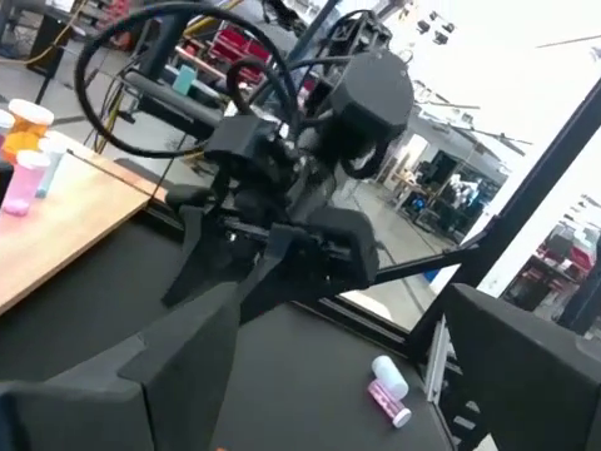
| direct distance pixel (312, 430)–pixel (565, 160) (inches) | 21.5 |
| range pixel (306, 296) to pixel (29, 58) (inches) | 189.9 |
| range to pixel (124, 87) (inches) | 36.2 |
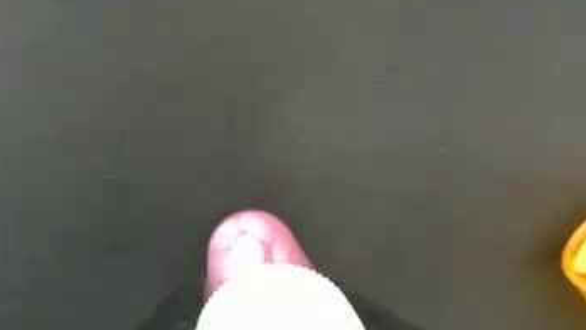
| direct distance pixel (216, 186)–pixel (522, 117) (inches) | 3.4 |
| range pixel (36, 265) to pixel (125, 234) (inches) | 1.0 |
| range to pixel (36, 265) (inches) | 5.3 |
